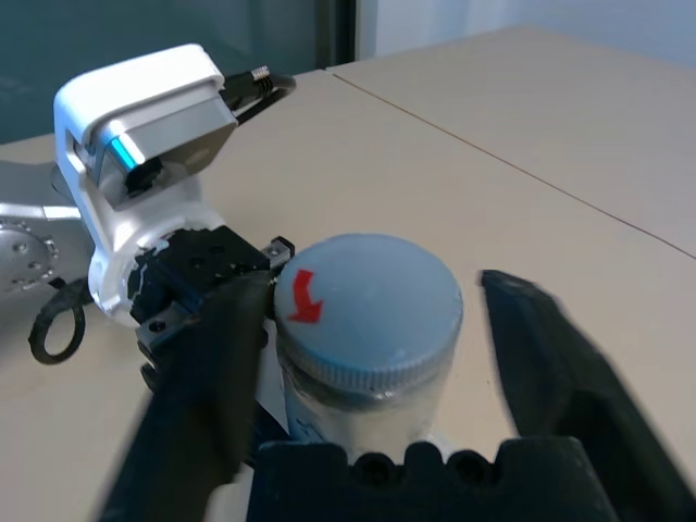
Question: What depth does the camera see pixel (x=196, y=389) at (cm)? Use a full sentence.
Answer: Pixel (x=196, y=389) is at a depth of 7.9 cm.

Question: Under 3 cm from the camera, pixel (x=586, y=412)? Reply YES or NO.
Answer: NO.

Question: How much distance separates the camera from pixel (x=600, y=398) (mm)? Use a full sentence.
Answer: From the viewpoint of this photo, pixel (x=600, y=398) is 77 mm away.

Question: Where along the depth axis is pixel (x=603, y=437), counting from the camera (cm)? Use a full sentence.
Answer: The camera is separated from pixel (x=603, y=437) by 7.7 cm.

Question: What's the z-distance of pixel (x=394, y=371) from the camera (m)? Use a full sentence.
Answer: The range from the camera to pixel (x=394, y=371) is 0.097 m.

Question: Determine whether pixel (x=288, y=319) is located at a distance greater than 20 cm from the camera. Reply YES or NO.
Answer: NO.

